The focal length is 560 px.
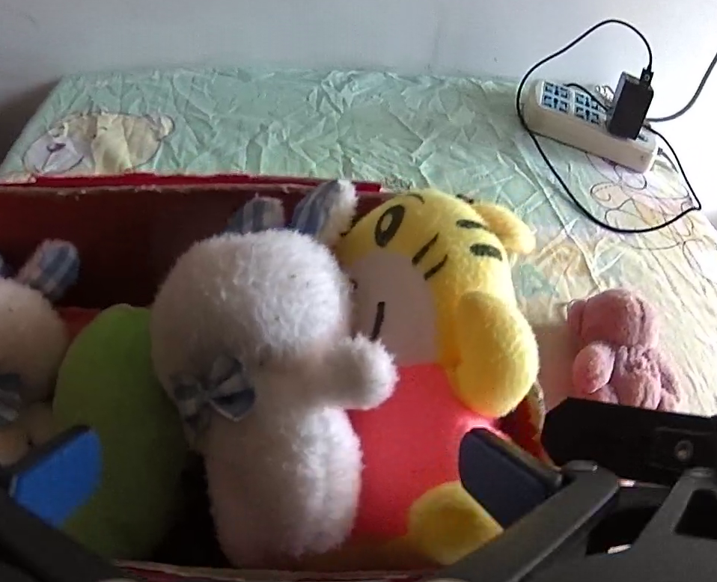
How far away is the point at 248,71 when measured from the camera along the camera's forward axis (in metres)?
0.631

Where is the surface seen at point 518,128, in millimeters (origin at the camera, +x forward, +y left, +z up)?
(610, -188, 187)

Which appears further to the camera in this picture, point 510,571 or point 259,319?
point 259,319

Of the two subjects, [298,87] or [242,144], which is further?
[298,87]

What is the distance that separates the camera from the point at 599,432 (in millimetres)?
117

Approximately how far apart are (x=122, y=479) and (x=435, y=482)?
12.1 cm

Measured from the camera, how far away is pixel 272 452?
6.81 inches

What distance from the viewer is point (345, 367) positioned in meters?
0.174

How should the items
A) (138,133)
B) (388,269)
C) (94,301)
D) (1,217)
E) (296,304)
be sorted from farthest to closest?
(138,133)
(94,301)
(1,217)
(388,269)
(296,304)

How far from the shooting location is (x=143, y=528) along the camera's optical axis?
200mm

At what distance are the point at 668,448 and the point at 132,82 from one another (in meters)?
0.654

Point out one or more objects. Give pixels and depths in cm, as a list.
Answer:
- bed [343, 129]: 56.2 cm
- yellow tiger [456, 308]: 20.3 cm

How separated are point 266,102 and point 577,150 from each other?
1.175ft

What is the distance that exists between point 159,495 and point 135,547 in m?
0.026

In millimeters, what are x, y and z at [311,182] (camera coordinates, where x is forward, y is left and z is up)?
(281, 23, 55)

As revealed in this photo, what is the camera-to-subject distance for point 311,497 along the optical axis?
0.164 m

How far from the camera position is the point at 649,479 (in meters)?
0.108

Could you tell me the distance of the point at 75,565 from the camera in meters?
0.060
